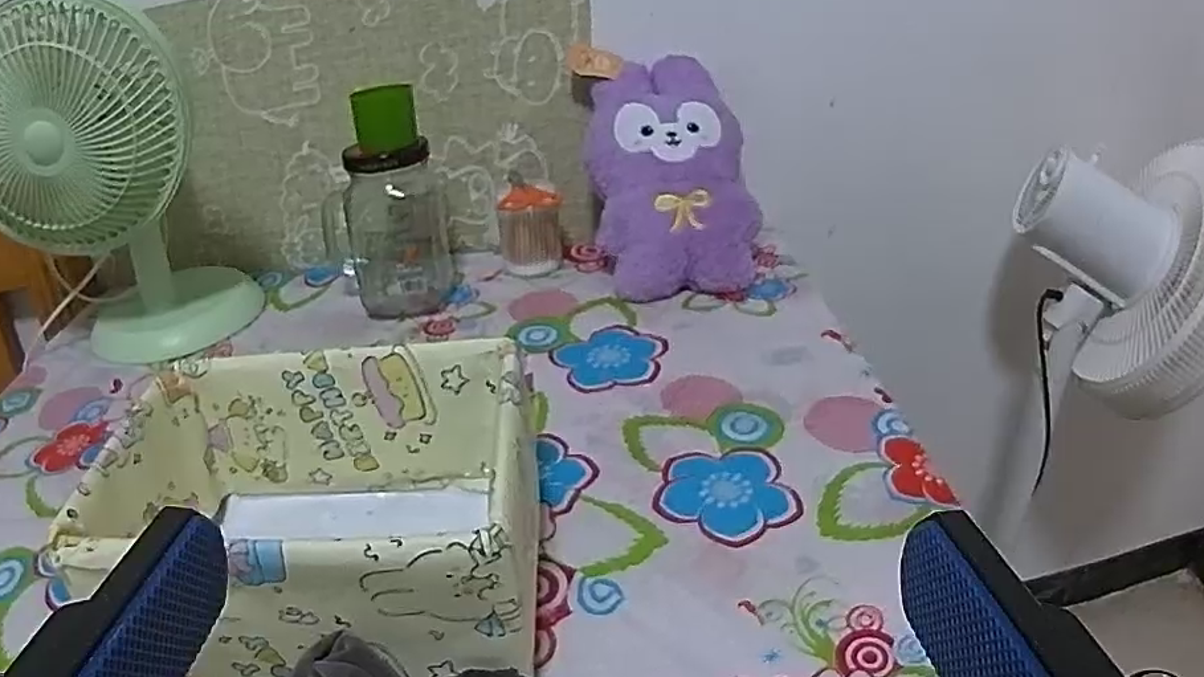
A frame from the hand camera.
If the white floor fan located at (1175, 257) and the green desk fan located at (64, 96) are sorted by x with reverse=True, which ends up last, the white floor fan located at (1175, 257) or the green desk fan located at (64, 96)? The green desk fan.
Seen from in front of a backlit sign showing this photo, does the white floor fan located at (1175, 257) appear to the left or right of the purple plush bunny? Right.
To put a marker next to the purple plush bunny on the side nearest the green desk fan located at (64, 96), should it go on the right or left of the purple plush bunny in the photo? Left.
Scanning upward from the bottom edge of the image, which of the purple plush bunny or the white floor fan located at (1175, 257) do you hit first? The white floor fan.
